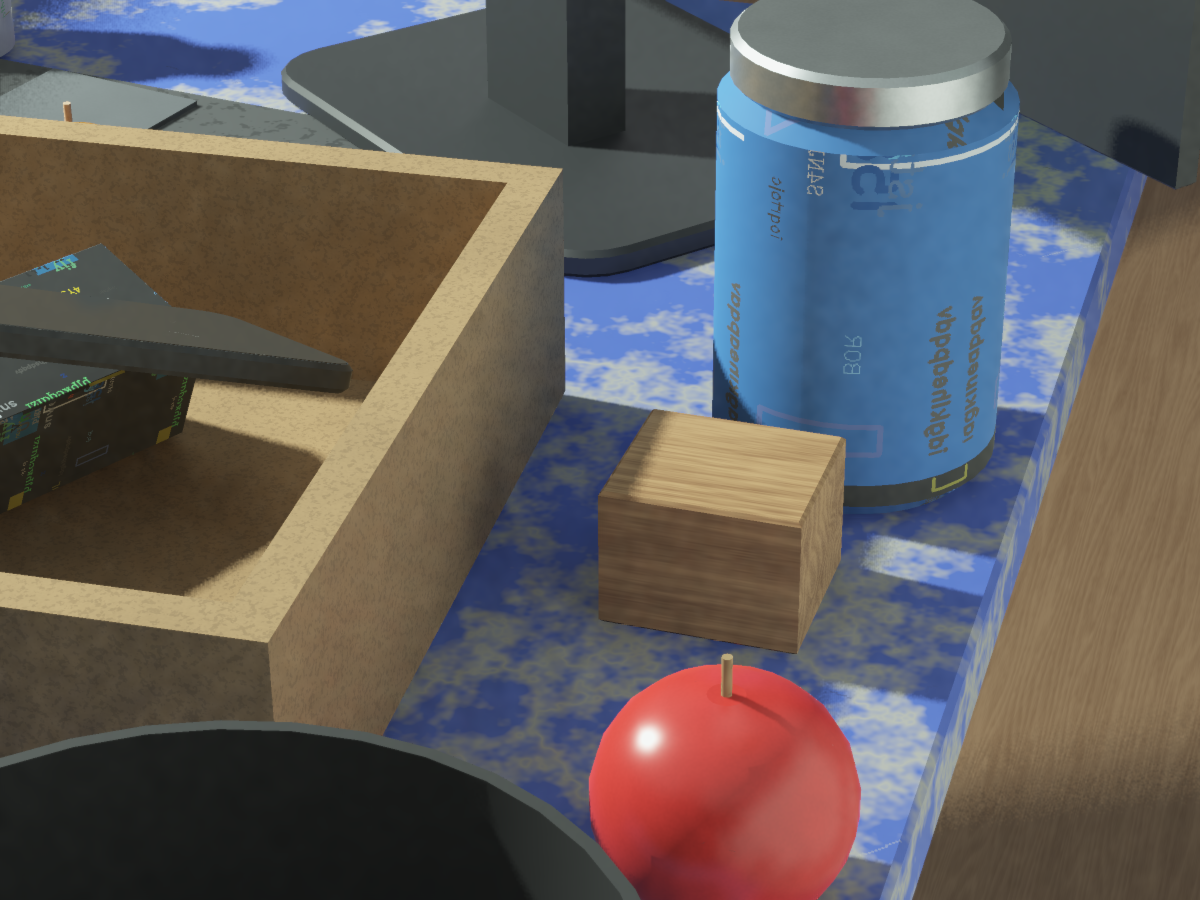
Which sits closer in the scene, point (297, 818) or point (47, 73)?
point (297, 818)

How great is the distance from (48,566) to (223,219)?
13.4cm

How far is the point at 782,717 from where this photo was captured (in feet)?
2.036

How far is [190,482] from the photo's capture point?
812 mm

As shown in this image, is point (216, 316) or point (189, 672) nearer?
point (189, 672)

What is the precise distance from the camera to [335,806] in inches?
21.87

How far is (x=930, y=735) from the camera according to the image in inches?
27.91

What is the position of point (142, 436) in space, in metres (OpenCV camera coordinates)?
(-0.134, -0.004, 0.817)

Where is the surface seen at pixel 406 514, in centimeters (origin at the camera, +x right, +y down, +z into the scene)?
(-4.9, 1.6, 70.6)

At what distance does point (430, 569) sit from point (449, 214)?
0.458 ft

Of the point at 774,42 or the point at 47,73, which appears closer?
the point at 774,42

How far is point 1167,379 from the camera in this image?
2.323m

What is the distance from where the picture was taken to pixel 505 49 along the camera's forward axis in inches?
40.43

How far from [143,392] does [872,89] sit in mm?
228

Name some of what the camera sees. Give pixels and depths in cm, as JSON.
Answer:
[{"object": "block", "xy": [721, 530], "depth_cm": 72.8}, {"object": "jar", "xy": [866, 235], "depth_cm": 75.3}]

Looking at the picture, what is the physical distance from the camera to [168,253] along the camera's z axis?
861mm

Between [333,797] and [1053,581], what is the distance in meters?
1.548

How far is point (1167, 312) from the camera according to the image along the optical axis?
7.972 ft
